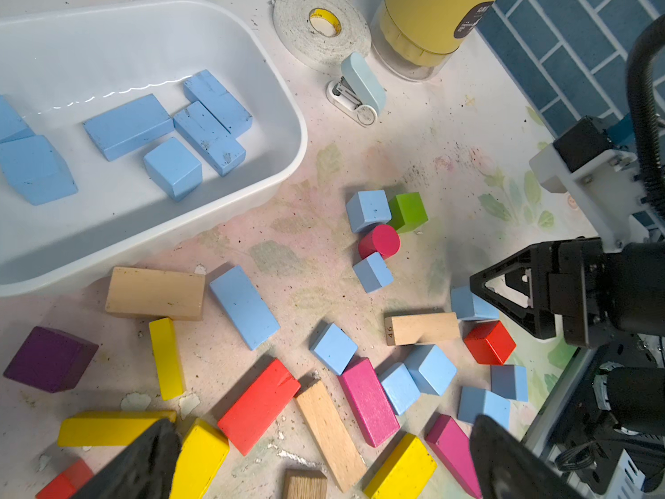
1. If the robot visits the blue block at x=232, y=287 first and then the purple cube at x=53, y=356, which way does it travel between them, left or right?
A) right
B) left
B)
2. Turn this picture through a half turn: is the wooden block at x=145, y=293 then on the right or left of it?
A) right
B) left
A)
